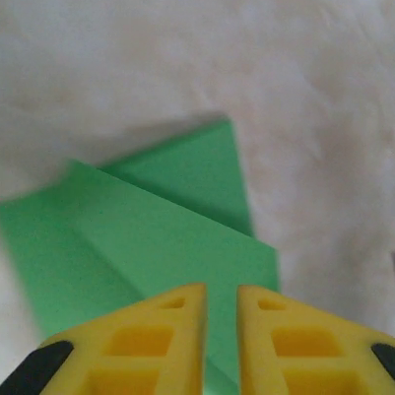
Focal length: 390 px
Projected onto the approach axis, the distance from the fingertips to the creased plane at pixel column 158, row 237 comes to 5 cm.
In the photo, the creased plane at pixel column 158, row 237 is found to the left of the gripper.
